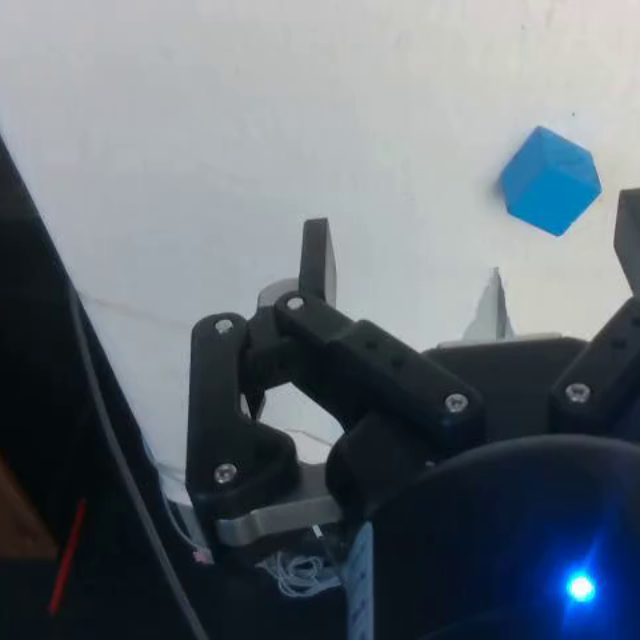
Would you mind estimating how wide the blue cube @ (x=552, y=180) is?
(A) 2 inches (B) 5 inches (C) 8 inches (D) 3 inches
(D) 3 inches
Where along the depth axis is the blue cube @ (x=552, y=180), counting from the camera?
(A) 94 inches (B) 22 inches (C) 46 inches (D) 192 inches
(B) 22 inches
